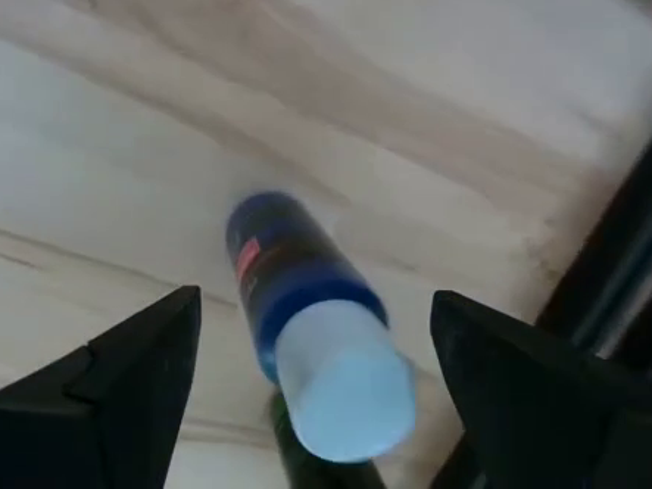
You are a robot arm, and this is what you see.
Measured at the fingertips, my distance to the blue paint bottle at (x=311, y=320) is 6mm.
